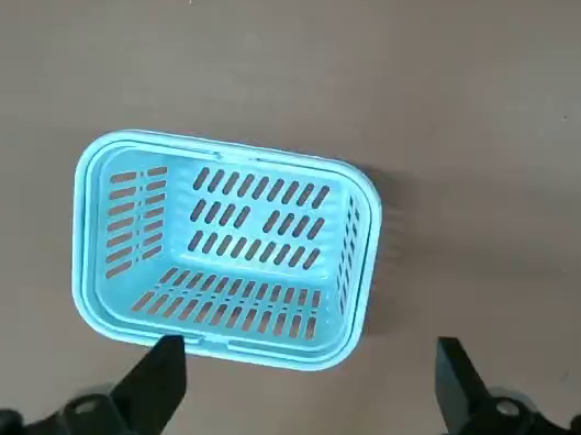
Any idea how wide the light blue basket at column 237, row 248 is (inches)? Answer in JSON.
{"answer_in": 12.5}
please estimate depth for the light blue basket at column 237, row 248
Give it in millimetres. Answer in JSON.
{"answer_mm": 635}
